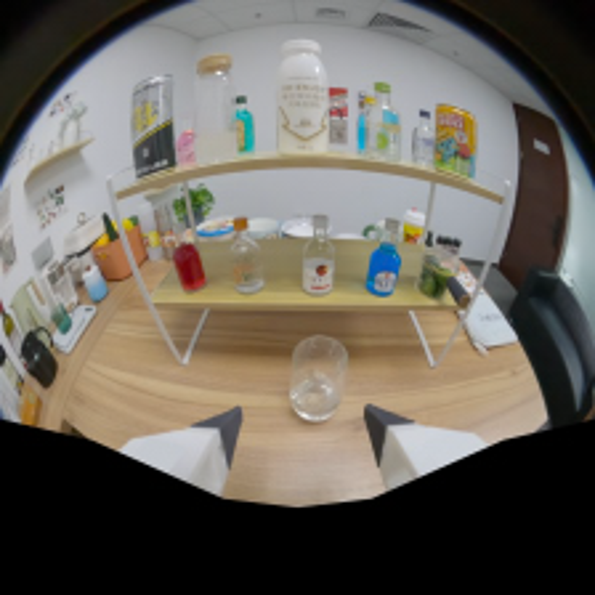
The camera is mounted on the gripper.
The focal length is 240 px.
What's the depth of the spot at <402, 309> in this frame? 0.283 m
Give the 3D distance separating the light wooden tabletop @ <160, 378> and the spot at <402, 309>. 0.427 m
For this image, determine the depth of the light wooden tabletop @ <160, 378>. 0.366 m
